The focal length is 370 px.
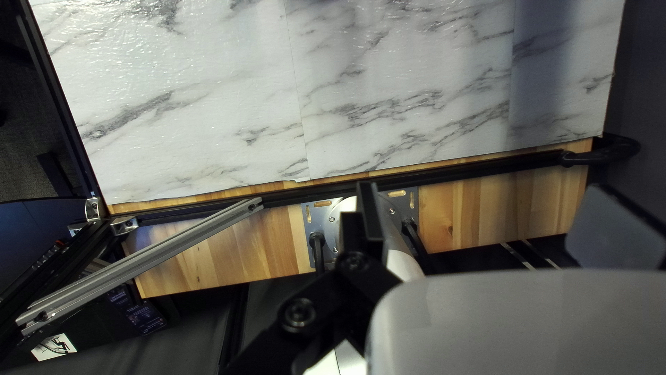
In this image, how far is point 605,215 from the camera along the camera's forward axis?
0.426 ft

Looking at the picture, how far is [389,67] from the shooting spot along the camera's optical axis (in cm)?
50.5

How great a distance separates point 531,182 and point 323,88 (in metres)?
0.372

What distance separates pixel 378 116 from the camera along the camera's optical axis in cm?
53.0

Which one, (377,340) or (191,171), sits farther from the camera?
(191,171)

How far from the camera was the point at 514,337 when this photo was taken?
6.4 cm

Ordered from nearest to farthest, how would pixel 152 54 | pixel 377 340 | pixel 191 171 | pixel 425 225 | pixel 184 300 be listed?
pixel 377 340
pixel 152 54
pixel 191 171
pixel 425 225
pixel 184 300

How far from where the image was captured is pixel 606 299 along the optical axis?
0.071m

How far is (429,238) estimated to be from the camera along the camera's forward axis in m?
0.619

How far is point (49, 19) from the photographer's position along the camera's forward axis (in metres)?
0.451

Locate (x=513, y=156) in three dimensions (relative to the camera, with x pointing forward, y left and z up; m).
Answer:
(0.571, -0.293, 0.050)

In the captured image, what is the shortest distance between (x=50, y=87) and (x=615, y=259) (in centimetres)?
60.4

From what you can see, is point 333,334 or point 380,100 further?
point 380,100

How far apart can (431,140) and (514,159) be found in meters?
0.138

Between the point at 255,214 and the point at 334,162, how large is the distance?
150 mm

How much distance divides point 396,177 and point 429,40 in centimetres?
19.9

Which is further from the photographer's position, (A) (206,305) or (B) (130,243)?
(A) (206,305)

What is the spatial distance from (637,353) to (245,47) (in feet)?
1.627

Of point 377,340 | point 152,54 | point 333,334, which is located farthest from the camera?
point 152,54

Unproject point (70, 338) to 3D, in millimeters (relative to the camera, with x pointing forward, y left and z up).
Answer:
(850, 591, -348)

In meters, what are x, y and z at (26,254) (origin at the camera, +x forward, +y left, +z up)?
(0.754, 0.615, -0.136)

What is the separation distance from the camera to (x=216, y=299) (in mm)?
1099

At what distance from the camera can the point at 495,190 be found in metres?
0.595
